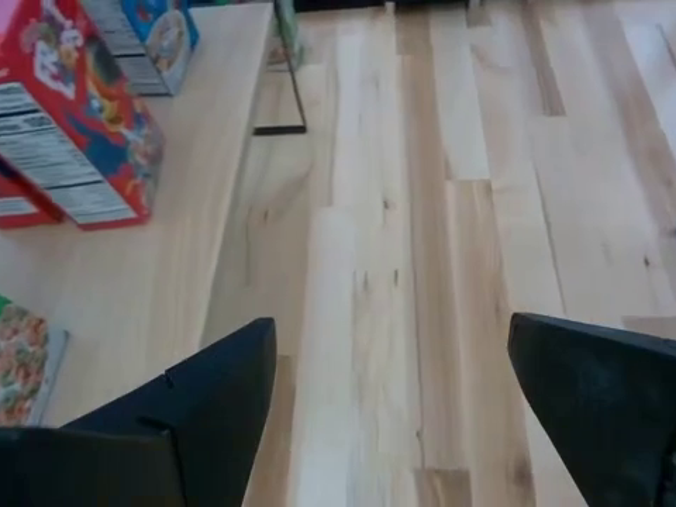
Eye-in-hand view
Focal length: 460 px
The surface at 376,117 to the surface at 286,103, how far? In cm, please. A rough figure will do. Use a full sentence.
distance from the surface at 376,117 to the surface at 286,103 is roughly 11 cm
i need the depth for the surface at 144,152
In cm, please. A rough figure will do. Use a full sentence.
Measured from the camera, the surface at 144,152 is 28 cm away.
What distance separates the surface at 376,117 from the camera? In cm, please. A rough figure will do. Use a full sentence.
The estimated depth of the surface at 376,117 from the camera is 50 cm.
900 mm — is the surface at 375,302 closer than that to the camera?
Yes.
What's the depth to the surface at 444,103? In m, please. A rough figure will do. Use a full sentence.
From the viewpoint of this photo, the surface at 444,103 is 0.50 m away.
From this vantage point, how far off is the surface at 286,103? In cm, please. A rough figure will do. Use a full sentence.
Along the camera's viewing axis, the surface at 286,103 is 53 cm out.
